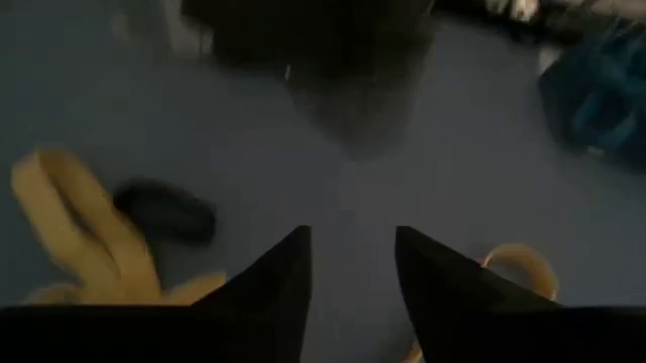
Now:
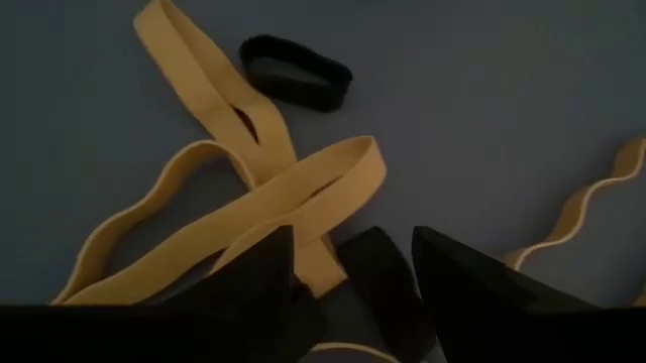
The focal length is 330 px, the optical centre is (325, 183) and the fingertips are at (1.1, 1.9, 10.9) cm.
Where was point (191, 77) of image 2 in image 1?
[58, 222]
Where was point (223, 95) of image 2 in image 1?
[94, 233]
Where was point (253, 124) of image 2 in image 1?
[116, 261]
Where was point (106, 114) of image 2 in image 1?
out of view
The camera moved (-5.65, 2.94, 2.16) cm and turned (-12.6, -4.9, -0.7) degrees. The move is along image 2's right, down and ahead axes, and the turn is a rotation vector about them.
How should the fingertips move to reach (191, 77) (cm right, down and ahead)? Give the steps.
Match in image 1: (58, 222)
Lens distortion: small
Without the rotation = (58, 222) rotated by (12.6, 4.9, 0.7) degrees = (102, 146)
Parallax in x = 102 - 191 = -89 px
Pixels from centre = 102 - 325 = -223 px
Depth = (focal length · move right - pixels from centre · move ahead) / parallax = (330 · (-5.65) - (-223) · 2.16) / (-89) = (-1864.5 - (-481.68)) / (-89) = -1382.82 / (-89) = 15.5 cm
Right of the camera ≈ -6.4 cm
Down from the camera ≈ -5.1 cm
From the fingertips = (right, down, depth) - fingertips = (-6.4, -5.1, 15.5) - (1.1, 1.9, 10.9) = (-7.5, -7.0, 4.6) cm
Between the fingers? no
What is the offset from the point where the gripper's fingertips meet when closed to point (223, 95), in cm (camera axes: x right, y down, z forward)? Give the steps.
Match in image 1: (94, 233)
Lens distortion: small
Without the rotation = (94, 233) rotated by (12.6, 4.9, 0.7) degrees = (135, 157)
Parallax in x = 135 - 223 = -88 px
Pixels from centre = 135 - 325 = -190 px
Depth = (focal length · move right - pixels from centre · move ahead) / parallax = (330 · (-5.65) - (-190) · 2.16) / (-88) = (-1864.5 - (-410.4)) / (-88) = -1454.1 / (-88) = 16.5 cm
Right of the camera = (x - centre x) · depth / focal length = (223 - 325) · 16.5 / 330 = -5.1 cm
Down from the camera = (y - centre y) · depth / focal length = (95 - 183) · 16.5 / 330 = -4.4 cm
From the fingertips = (right, down, depth) - fingertips = (-5.1, -4.4, 16.5) - (1.1, 1.9, 10.9) = (-6.2, -6.3, 5.6) cm
Between the fingers? no
